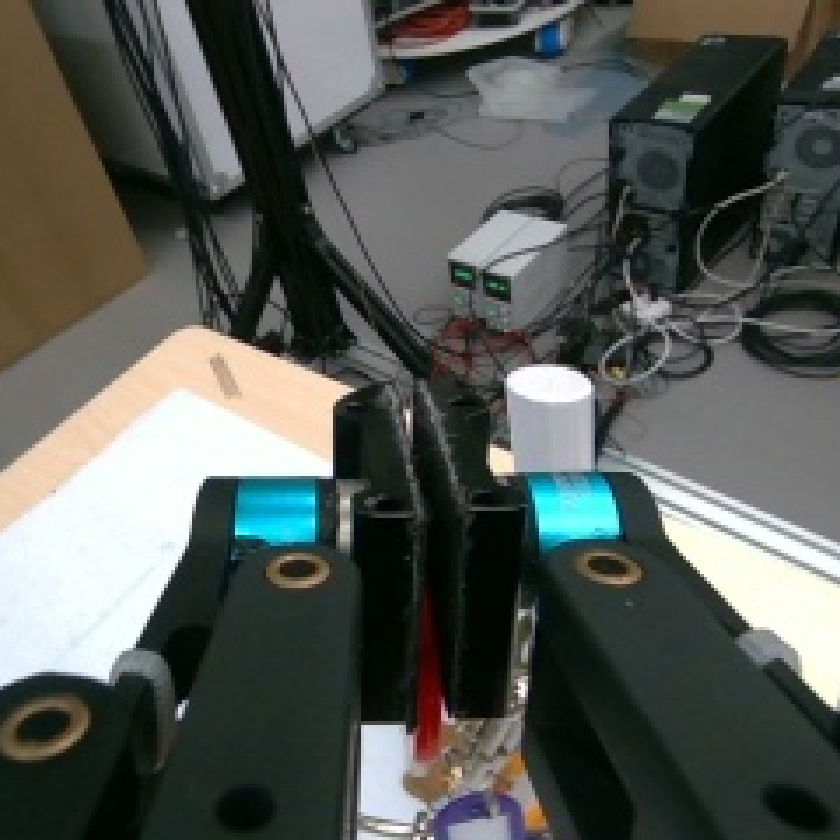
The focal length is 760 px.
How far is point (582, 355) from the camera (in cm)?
144.3
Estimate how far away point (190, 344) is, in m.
0.721
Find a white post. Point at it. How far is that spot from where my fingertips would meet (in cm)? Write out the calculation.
Where the fingertips would meet: at (385, 463), depth ≈ 11.2 cm
White post: at (551, 414), depth ≈ 17.5 cm
Forward = object depth - fingertip depth = 17.5 - 11.2 = 6.3 cm
Right of the fingertips ≈ 4.3 cm
Down from the fingertips ≈ -0.7 cm
Distance = sqrt(forward^2 + right^2 + down^2) = sqrt(6.3^2 + 4.3^2 + (-0.7)^2) = 7.7 cm
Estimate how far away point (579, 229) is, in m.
1.764
